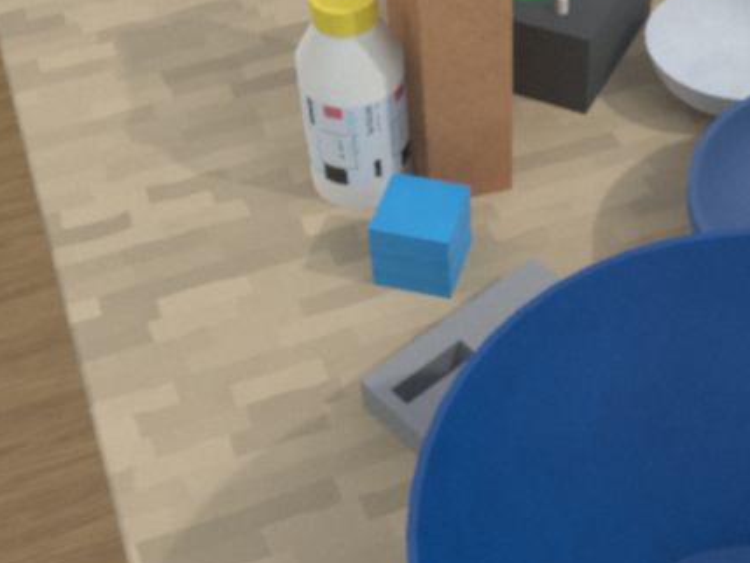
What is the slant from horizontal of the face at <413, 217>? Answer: 0 deg
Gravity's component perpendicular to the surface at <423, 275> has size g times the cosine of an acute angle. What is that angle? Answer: 90 deg
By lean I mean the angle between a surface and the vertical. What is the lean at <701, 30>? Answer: 40 deg
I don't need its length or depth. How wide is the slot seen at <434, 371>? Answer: 0.011 metres
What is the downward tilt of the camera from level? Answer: 48 deg
